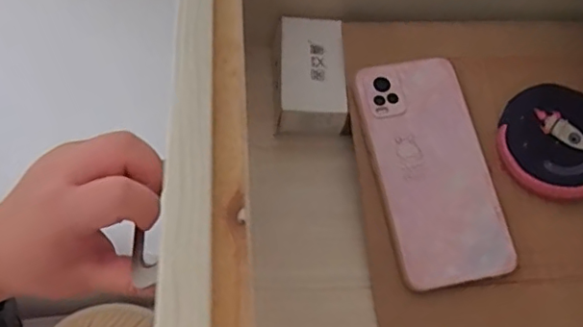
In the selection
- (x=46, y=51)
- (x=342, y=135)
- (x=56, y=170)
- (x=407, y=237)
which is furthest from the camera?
(x=46, y=51)

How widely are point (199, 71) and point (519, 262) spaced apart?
0.786ft

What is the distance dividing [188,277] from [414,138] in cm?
22.2

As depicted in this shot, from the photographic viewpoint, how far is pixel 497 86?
0.414 meters

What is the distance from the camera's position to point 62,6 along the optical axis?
65.3cm

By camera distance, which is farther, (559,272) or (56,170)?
(559,272)

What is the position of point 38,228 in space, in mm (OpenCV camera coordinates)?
(-132, 34, 299)

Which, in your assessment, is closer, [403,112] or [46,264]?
[46,264]

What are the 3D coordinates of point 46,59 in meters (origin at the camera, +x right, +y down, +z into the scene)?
(-0.303, -0.129, 0.706)

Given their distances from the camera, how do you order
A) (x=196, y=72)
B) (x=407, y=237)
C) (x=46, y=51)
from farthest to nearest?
(x=46, y=51) → (x=407, y=237) → (x=196, y=72)

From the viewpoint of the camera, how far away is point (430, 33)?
432mm

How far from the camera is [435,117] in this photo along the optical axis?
39.1 cm

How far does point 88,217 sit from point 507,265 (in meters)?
0.251

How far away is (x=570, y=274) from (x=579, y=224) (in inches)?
1.41

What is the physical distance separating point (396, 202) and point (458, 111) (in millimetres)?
80

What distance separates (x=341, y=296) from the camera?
36.1 centimetres

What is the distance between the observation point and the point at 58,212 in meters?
0.293

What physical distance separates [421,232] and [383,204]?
3.0cm

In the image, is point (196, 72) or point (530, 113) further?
point (530, 113)

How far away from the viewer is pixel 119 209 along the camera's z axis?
0.928ft

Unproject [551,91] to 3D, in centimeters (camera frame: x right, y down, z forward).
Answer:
(17.8, -4.9, 39.1)

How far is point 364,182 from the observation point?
38.3 centimetres

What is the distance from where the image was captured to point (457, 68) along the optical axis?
0.415 metres
